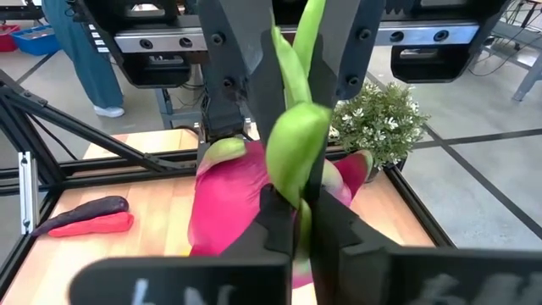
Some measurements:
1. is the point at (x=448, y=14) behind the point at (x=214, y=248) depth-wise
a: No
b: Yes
b
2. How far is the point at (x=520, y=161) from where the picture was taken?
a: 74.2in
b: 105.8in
a
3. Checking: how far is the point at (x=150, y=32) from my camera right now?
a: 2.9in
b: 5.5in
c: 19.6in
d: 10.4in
b
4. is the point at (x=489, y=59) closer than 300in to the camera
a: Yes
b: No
a
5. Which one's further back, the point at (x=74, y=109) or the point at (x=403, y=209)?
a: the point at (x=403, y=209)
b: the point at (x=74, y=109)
b
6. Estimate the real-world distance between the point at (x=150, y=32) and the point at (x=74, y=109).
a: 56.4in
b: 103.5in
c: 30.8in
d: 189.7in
b
